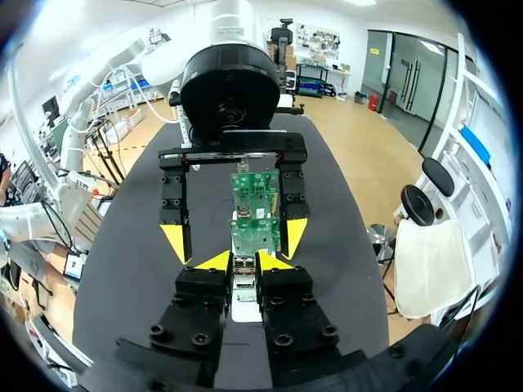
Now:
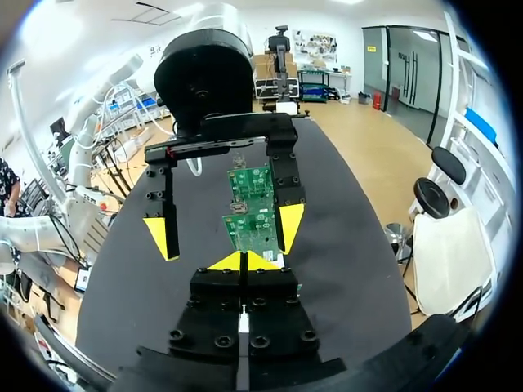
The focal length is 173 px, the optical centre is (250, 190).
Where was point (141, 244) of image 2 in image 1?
[138, 235]
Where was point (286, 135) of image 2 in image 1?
[298, 156]
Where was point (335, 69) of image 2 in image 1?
[335, 66]
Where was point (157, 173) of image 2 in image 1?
[173, 180]
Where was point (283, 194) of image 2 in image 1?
[292, 209]
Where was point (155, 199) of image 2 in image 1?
[172, 206]
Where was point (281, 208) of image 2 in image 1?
[288, 221]
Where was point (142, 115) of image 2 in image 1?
[135, 96]
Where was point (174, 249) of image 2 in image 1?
[189, 252]
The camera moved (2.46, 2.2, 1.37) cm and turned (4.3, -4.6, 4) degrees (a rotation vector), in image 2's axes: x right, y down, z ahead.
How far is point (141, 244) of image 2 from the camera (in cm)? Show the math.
Match in image 1: (138, 235)
Lens distortion: too large to triangulate
Estimated depth ≈ 32.1 cm
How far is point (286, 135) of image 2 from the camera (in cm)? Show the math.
Match in image 1: (298, 156)
Lens distortion: small
Without the rotation = (298, 156) rotated by (-4.3, 4.6, -4) degrees = (311, 165)
Parallax in y = 165 - 135 = 30 px
Pixels from centre = 165 - 190 = -25 px
Depth = (focal length * move down - pixels from centre * move ahead) / parallax = (173 * 2.2 - (-25) * 1.37) / 30 = (380.6 - (-34.25)) / 30 = 414.85 / 30 = 13.8 cm
